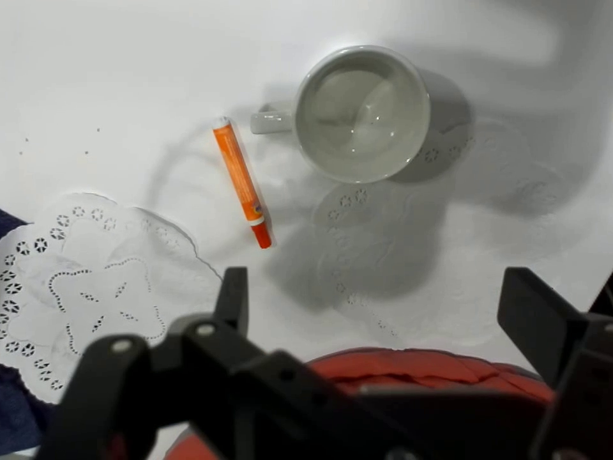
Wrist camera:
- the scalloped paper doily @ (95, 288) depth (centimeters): 47.2
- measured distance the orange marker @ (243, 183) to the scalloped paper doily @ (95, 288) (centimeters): 19.4
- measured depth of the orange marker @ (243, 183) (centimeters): 42.9
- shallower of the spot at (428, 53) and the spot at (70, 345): spot at (428, 53)
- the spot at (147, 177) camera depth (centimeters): 43.5
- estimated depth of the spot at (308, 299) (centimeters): 50.3
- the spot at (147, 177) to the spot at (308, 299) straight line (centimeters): 20.7
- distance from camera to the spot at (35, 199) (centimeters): 44.1
